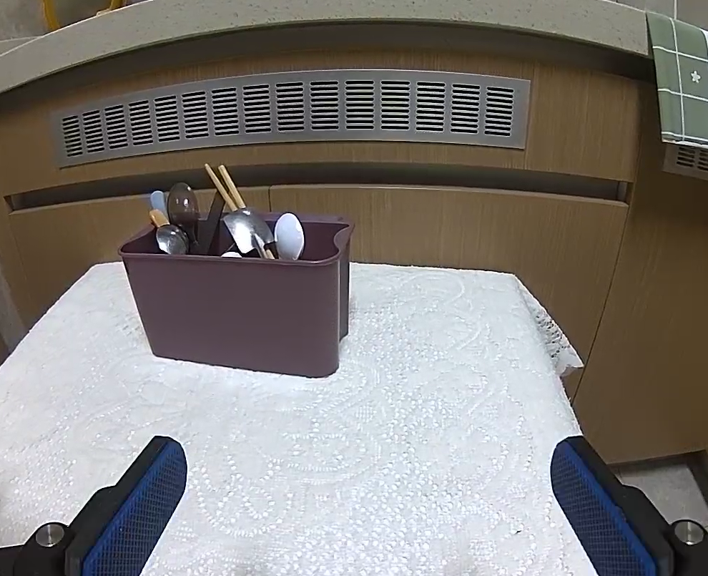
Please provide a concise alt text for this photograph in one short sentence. A purple container of utensils stands on a lace-covered surface in front of wooden cabinets, with two gripper fingers in the foreground.
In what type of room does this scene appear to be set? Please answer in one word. Kitchen
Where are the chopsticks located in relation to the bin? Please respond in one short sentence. The chopsticks are standing inside the bin, leaning among the other utensils.
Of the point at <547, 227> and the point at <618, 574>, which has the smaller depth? the point at <618, 574>
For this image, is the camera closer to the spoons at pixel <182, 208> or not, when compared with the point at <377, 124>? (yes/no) yes
